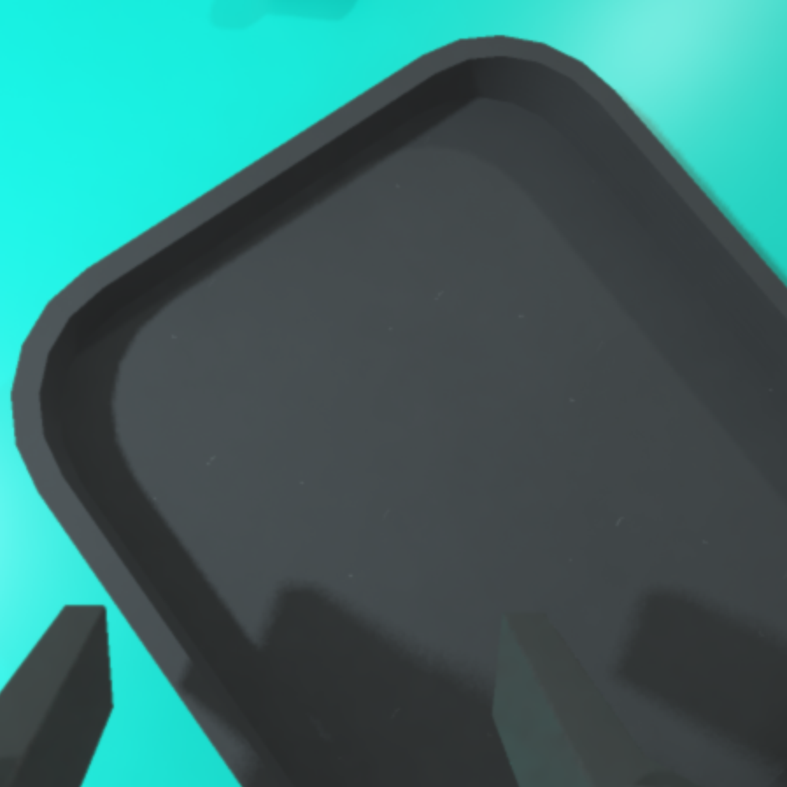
Along the approach direction, how far is the tray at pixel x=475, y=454 past the fingertips? In cm, please. Round it.
Answer:
7 centimetres
How much do the fingers need to go left or right to get in line with the tray? In cm, please. Round it.
Answer:
right: 5 centimetres
the spot at pixel x=456, y=433 relative to the jaws, all three axes please
In cm, please. Round it.
Answer:
right: 4 centimetres, up: 2 centimetres, forward: 7 centimetres
Is the spot at pixel x=638, y=312 left or right of the robot hand?
Answer:
right
Is the spot at pixel x=276, y=56 inside 30 centimetres of the manipulator's finger tips?
Answer:
yes
